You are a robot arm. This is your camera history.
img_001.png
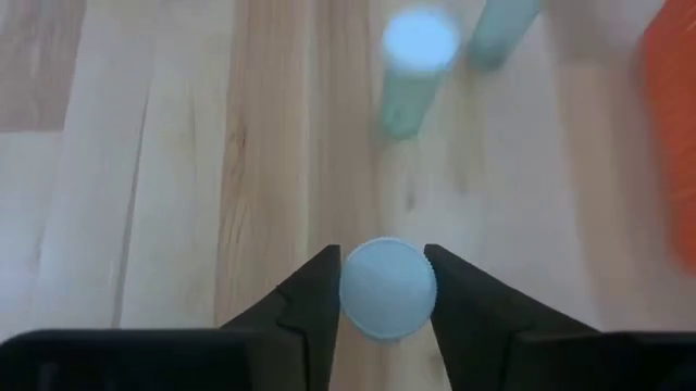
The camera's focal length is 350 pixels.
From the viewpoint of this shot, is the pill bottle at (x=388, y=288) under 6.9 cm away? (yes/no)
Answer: no
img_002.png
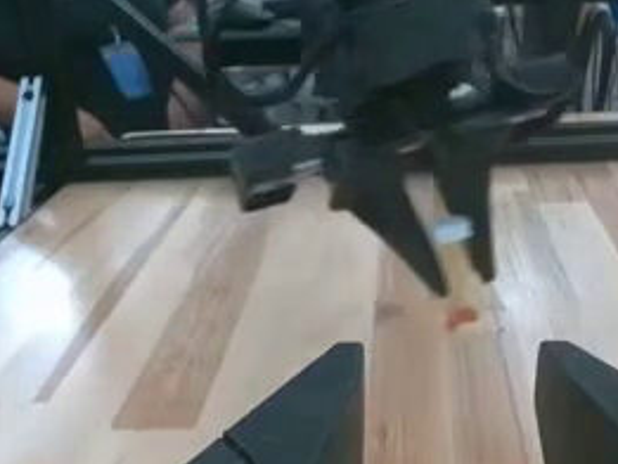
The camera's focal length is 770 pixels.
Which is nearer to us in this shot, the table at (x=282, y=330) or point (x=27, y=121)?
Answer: the table at (x=282, y=330)
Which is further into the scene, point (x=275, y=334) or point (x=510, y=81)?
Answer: point (x=275, y=334)
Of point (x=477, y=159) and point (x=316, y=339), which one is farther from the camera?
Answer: point (x=316, y=339)
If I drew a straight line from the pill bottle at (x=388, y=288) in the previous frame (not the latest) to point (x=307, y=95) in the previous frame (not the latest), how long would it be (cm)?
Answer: 12.9 cm
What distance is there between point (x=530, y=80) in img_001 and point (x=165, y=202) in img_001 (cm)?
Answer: 20.2 cm
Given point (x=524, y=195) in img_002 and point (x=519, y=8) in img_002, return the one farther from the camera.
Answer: point (x=519, y=8) in img_002
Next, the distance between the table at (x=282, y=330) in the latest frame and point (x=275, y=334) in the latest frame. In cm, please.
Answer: 0.7 cm
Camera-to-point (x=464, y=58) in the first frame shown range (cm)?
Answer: 19.3 cm
